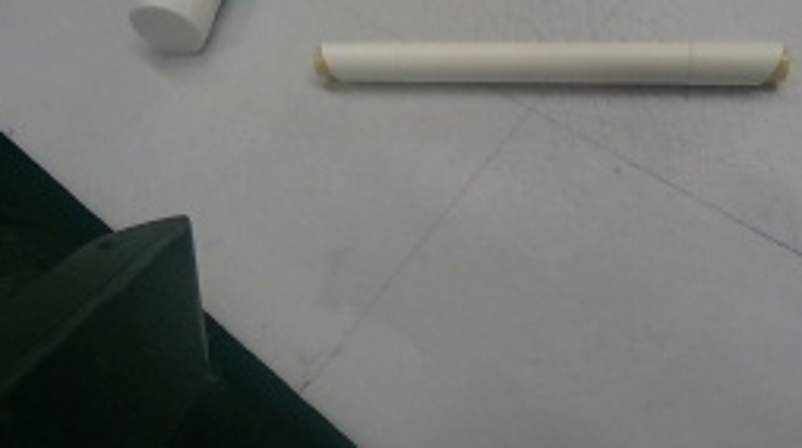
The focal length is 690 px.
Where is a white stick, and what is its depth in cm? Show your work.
Location: (355, 64)
Endpoints: (317, 64), (787, 64)
Apparent size = 787 - 317 = 470 px
Actual size ~ 14.5 cm
Depth = focal length * actual size / apparent size = 690 * 14.5 / 470 = 21.3 cm
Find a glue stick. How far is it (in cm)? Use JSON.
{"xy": [175, 17], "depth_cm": 23.2}
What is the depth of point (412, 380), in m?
0.183
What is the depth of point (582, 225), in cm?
19.6
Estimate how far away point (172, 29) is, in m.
0.238
